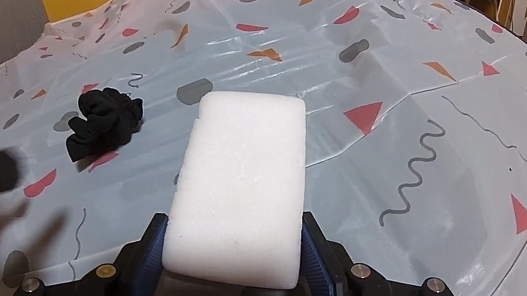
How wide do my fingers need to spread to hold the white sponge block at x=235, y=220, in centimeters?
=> Somewhere near 5.6 cm.
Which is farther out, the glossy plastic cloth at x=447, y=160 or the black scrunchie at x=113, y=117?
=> The black scrunchie is deeper.
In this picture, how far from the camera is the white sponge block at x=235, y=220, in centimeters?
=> Roughly 10.6 cm from the viewpoint.
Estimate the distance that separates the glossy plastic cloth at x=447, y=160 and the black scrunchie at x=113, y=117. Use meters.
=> Best guess: 0.210 m.
